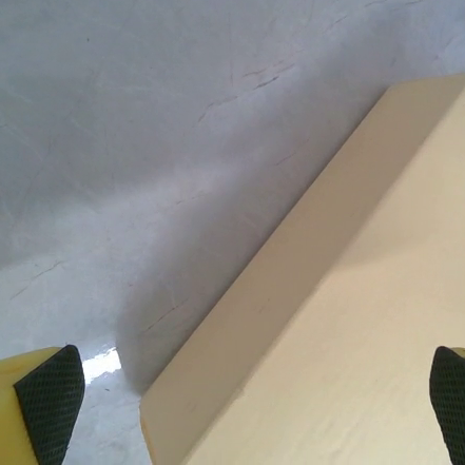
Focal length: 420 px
Prompt: Operator question: is the box seen at (x=396, y=308) to the gripper's left in this view? True or false?
Response: false

Prompt: Tell me how much farther the gripper must advance to line up with the box seen at (x=396, y=308).
Response: approx. 1.0in

